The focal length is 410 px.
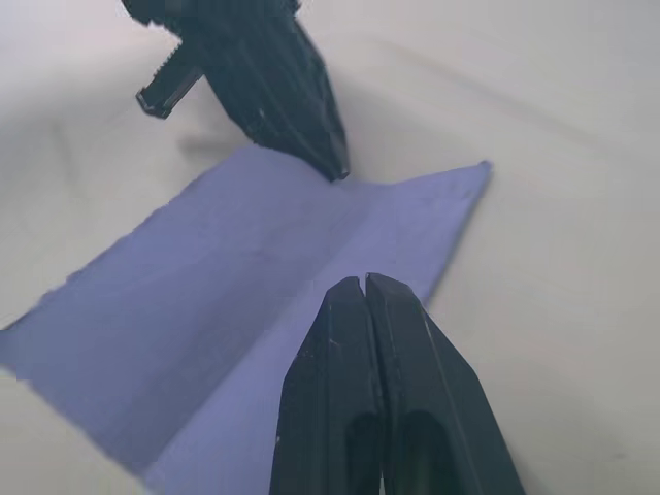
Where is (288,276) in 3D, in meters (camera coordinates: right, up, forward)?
(-0.014, -0.010, 0.131)

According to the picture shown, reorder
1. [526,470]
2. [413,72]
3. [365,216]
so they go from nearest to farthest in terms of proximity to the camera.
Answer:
[526,470], [365,216], [413,72]

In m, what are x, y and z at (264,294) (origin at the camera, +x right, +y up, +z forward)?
(-0.021, -0.016, 0.127)

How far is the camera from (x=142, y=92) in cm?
16.4

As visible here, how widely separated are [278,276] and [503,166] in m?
0.093

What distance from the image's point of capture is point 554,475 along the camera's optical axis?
0.090m

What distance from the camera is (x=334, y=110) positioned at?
0.126 m

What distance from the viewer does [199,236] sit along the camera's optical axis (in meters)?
0.144

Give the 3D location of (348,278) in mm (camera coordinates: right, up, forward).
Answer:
(4, -8, 91)

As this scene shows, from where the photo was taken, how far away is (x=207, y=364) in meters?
0.112

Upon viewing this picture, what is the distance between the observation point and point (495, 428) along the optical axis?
0.058 metres

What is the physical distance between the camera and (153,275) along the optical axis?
134 mm

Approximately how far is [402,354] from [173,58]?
14.6cm

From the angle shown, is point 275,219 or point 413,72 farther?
point 413,72

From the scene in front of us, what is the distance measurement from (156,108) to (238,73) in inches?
2.02

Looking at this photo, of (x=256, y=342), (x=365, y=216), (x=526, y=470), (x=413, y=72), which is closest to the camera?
(x=526, y=470)

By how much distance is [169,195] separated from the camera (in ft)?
0.557

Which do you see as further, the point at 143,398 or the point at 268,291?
the point at 268,291

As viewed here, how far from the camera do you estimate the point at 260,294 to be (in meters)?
0.128

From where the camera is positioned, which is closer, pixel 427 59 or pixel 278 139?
pixel 278 139

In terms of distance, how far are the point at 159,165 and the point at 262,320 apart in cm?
10.4

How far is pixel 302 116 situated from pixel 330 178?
0.069 feet

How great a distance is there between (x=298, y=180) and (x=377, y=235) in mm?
43
